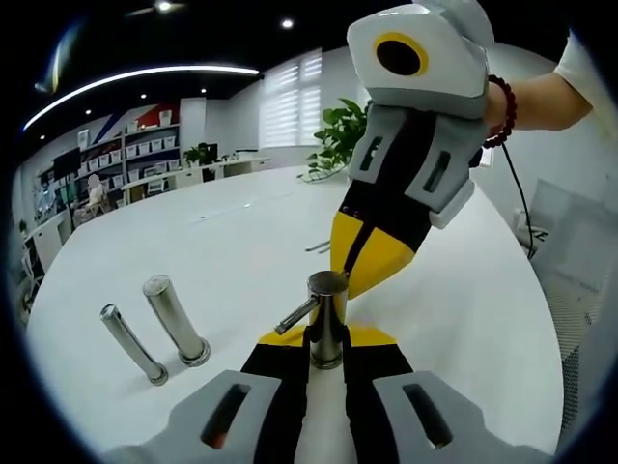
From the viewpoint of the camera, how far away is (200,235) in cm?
29.9

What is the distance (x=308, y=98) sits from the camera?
2890 mm

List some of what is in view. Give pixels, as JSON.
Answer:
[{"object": "thin cotter pin", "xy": [294, 313]}]

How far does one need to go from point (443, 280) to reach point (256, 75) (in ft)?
16.794

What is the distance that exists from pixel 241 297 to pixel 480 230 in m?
0.443

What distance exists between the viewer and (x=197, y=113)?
12.707 ft

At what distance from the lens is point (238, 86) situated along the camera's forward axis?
397.2 cm

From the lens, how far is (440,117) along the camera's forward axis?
0.090 m

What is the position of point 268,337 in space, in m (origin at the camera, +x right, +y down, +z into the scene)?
(-0.026, 0.048, 0.086)

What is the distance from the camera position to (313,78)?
2691 mm

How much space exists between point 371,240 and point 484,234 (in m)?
0.367

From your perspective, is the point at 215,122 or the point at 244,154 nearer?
the point at 244,154

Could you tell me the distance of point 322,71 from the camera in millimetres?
2530

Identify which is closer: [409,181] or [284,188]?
[409,181]

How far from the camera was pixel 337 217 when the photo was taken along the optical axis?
0.399 ft

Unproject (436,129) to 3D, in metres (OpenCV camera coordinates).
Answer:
(0.065, -0.061, 0.092)

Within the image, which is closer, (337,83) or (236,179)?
(236,179)

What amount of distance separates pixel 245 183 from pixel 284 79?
368.5 centimetres
